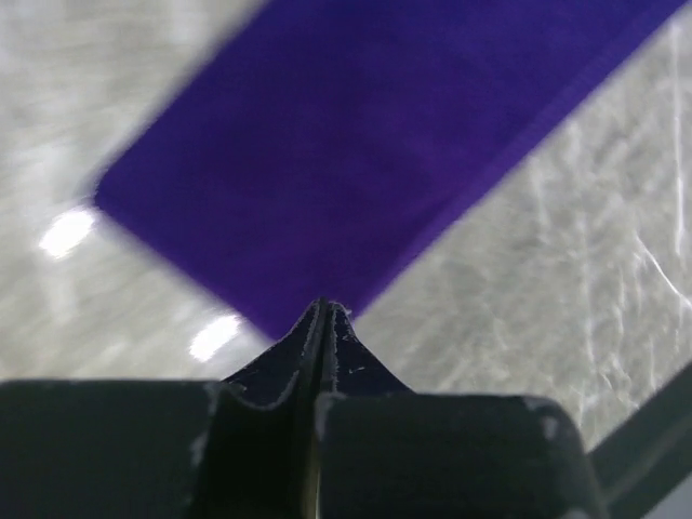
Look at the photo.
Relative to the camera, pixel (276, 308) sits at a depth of 0.229 m.
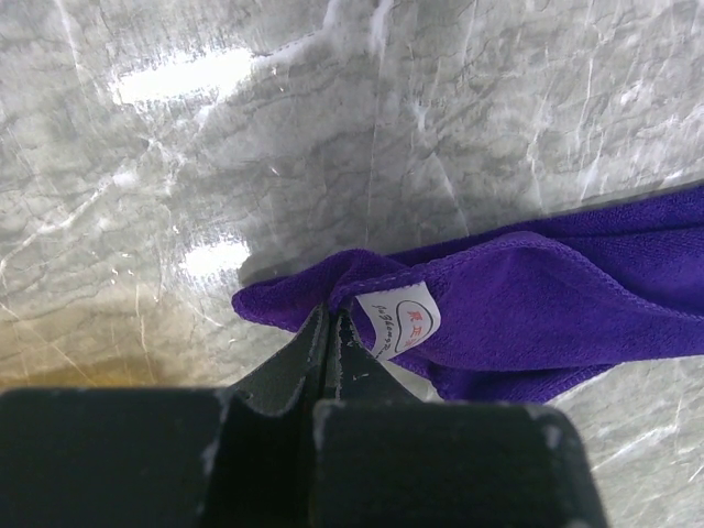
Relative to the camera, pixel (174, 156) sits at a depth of 0.148 m.
